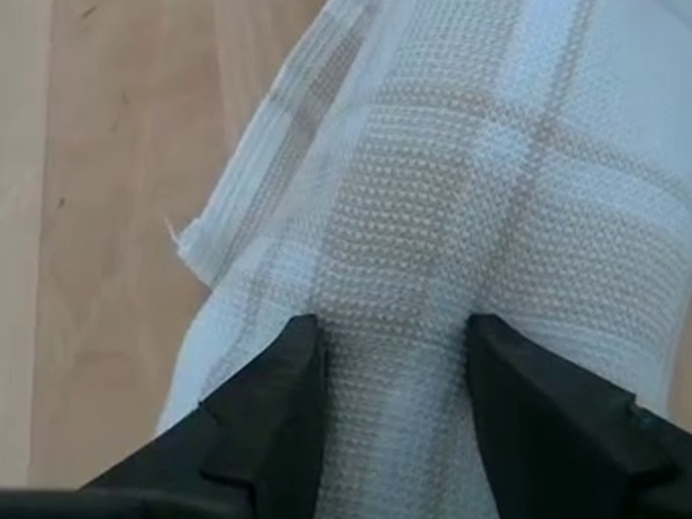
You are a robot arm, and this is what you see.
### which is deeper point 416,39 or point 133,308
Point 133,308, it's more distant.

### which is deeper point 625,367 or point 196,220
Point 196,220, it's more distant.

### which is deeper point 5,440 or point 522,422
Point 5,440, it's more distant.

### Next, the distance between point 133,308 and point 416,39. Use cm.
Roughly 8.9 centimeters.

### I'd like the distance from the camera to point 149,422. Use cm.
Point 149,422 sits about 14.5 centimeters away.

